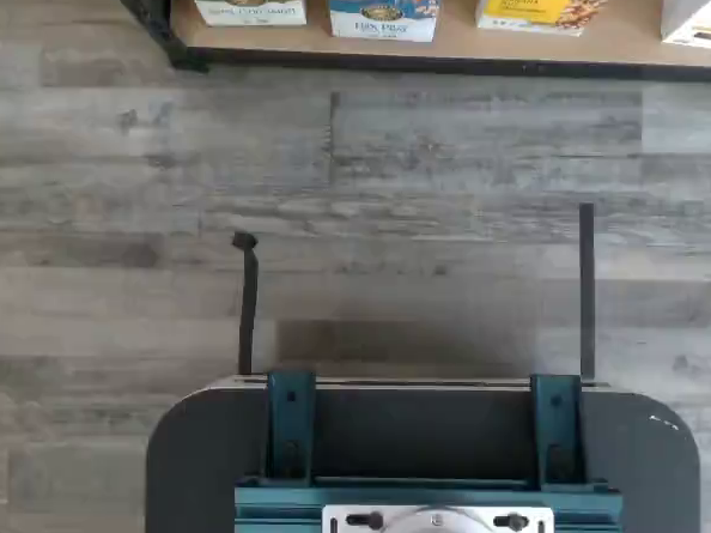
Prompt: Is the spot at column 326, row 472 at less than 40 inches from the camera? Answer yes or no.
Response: Yes.

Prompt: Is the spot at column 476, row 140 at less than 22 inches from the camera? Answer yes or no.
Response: No.

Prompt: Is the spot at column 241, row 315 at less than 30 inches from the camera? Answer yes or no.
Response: No.

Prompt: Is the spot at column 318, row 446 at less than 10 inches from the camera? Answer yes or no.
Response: No.

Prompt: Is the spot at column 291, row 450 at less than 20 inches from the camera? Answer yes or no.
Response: No.

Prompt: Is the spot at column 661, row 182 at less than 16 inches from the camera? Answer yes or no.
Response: No.

